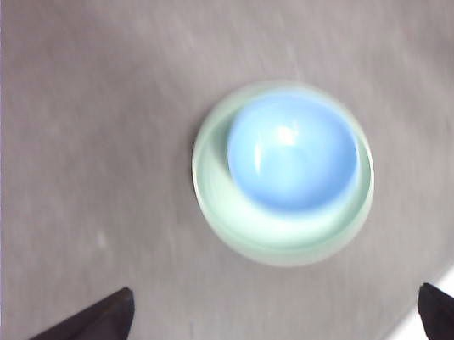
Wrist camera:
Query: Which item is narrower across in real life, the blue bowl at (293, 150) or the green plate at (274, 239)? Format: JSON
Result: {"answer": "blue bowl"}
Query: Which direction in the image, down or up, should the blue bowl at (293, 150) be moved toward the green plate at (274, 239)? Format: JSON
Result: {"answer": "down"}
